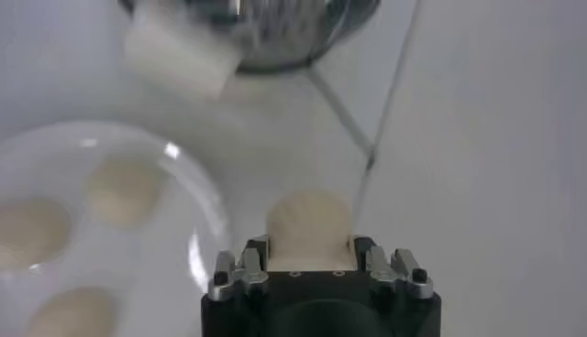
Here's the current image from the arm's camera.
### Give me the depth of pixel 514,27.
74.2 centimetres

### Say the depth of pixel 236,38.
24.9 centimetres

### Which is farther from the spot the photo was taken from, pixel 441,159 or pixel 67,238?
pixel 441,159

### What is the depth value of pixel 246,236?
45.3 centimetres

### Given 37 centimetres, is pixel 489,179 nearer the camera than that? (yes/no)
no

